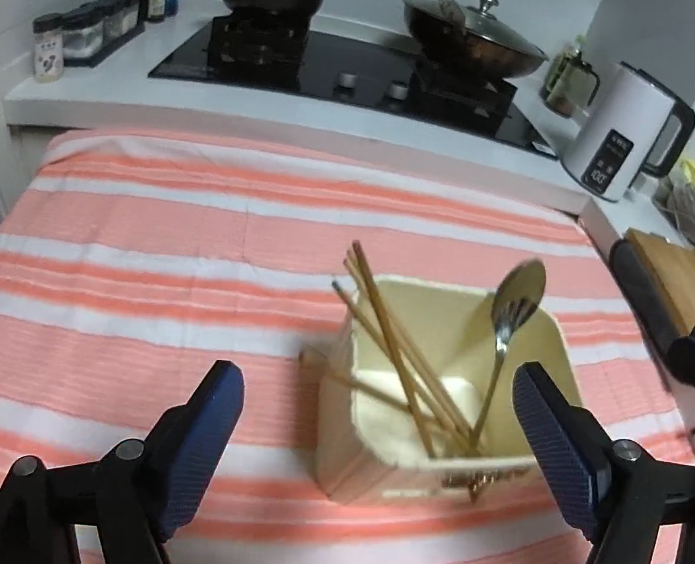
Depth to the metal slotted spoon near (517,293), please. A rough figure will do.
Roughly 27 centimeters from the viewpoint.
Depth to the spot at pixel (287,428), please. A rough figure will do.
Roughly 31 centimeters from the viewpoint.
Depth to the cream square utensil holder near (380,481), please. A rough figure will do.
Roughly 22 centimeters from the viewpoint.
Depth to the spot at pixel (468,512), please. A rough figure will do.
Roughly 29 centimeters from the viewpoint.
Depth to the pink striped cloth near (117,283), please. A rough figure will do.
Roughly 36 centimeters from the viewpoint.
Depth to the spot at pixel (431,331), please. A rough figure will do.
Roughly 31 centimeters from the viewpoint.
